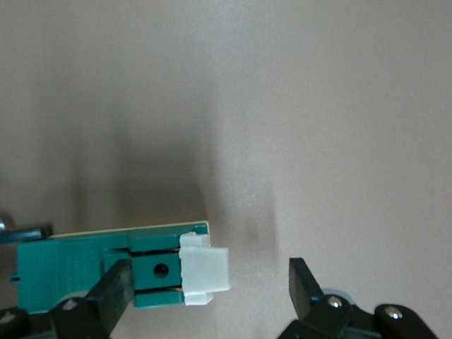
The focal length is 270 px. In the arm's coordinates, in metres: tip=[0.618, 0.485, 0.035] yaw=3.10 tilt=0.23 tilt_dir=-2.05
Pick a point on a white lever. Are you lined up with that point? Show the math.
White lever: at (204, 271)
Spot straight below the gripper: (209, 270)
Gap right in the image ≈ -0.003 m
Gap up in the image ≈ 0.003 m
Image right, in the arm's axes = (cos(yaw), sin(yaw)) = (cos(3.10), sin(3.10)) = (-0.999, 0.042)
Image up, in the arm's axes = (-sin(yaw), cos(yaw)) = (-0.042, -0.999)
Move = gap right × image right + gap up × image up = -0.003 × (-0.999, 0.042) + 0.003 × (-0.042, -0.999) = (0.003, -0.003) m
New position = tip + move = (0.618, 0.485) + (0.003, -0.003) = (0.621, 0.482) m
Distance to move = √(0.003² + (-0.003)²) = 0.004 m
Lined up (within 0.02 m)? 0.004 < 0.02, so yes
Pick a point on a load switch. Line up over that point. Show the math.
Load switch: at (85, 261)
Spot straight below the gripper: (209, 270)
Gap right in the image ≈ -0.076 m
Gap up in the image ≈ 0.005 m
Image right, in the arm's axes = (cos(yaw), sin(yaw)) = (cos(3.10), sin(3.10)) = (-0.999, 0.042)
Image up, in the arm's axes = (-sin(yaw), cos(yaw)) = (-0.042, -0.999)
Move = gap right × image right + gap up × image up = -0.076 × (-0.999, 0.042) + 0.005 × (-0.042, -0.999) = (0.076, -0.008) m
New position = tip + move = (0.618, 0.485) + (0.076, -0.008) = (0.694, 0.477) m
Distance to move = √(0.076² + (-0.008)²) = 0.076 m
Lined up before the move (within 0.02 m)? 0.076 ≥ 0.02, so no
